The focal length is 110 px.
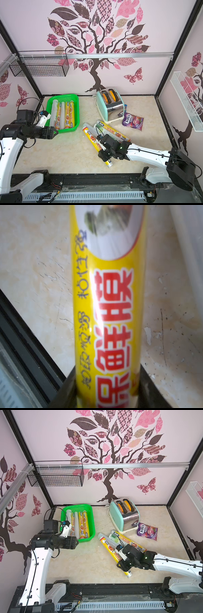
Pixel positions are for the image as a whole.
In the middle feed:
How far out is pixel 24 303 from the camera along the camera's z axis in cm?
21.8

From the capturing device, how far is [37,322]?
20.7 centimetres

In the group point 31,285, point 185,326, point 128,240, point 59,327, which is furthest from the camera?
point 31,285

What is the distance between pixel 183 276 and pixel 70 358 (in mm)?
191

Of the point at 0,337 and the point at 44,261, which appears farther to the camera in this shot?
the point at 0,337

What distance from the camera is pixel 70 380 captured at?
0.067 m

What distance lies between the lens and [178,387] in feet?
0.439

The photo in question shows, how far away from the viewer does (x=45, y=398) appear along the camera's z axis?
0.196 metres

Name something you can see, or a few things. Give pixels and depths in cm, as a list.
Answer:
- yellow roll (109,310): 5.3 cm

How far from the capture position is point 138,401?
6.3 cm

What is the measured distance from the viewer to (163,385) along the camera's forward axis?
0.456 feet

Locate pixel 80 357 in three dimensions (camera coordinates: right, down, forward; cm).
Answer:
(-1.1, 2.5, 6.2)

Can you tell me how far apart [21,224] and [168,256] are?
0.882 feet

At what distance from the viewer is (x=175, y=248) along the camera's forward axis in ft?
0.441

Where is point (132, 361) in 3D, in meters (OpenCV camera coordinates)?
(0.016, 0.026, 0.059)

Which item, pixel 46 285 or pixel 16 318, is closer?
pixel 46 285

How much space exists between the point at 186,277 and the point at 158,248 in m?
0.048
